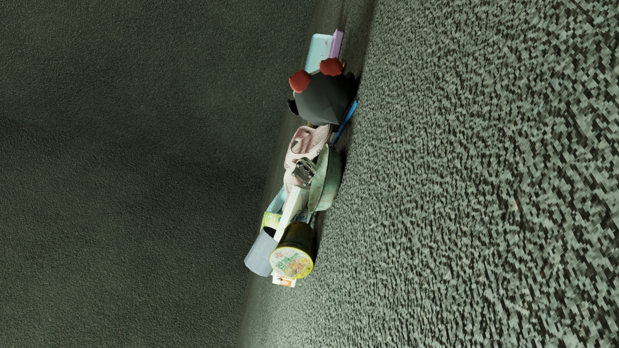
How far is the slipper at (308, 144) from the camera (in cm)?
116.6
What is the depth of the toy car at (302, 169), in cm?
99.9
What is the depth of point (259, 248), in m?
1.126
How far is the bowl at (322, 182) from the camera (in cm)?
95.8
